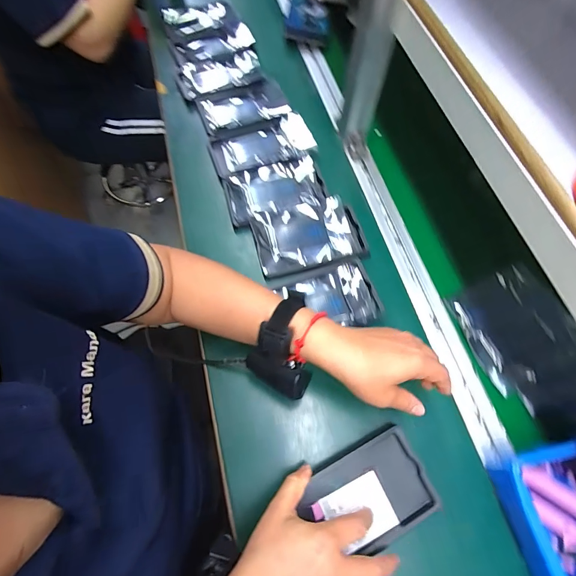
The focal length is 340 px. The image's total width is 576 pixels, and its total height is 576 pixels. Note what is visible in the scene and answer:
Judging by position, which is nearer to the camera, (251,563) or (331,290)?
(251,563)

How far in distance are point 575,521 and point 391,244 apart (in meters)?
0.381

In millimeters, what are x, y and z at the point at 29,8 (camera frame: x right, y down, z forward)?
(-464, -502, 596)

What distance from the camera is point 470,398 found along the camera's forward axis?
1.412 ft

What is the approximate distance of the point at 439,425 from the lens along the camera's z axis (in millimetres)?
422

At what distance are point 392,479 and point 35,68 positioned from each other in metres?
0.990

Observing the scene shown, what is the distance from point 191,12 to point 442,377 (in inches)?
33.12

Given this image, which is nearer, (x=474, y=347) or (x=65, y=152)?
(x=474, y=347)

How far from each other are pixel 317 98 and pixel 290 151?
184 mm

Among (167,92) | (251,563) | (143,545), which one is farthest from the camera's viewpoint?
(167,92)

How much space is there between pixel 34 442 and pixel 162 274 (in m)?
0.185

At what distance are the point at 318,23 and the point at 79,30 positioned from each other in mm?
467

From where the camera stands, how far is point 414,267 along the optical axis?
507 millimetres

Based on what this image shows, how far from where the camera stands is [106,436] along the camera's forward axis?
24.8 cm

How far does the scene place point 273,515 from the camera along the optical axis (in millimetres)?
319

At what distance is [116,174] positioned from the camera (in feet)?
3.988

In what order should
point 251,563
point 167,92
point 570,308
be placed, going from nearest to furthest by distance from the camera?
point 251,563 → point 570,308 → point 167,92

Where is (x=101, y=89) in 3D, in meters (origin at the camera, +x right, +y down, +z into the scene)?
(-0.433, -0.461, 0.771)

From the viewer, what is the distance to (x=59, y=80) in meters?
0.725

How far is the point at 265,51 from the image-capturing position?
0.675 metres

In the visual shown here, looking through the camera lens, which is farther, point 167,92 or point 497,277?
point 167,92

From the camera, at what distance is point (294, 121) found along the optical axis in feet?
1.879

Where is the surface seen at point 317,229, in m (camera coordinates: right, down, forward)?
(0.045, -0.090, 0.512)
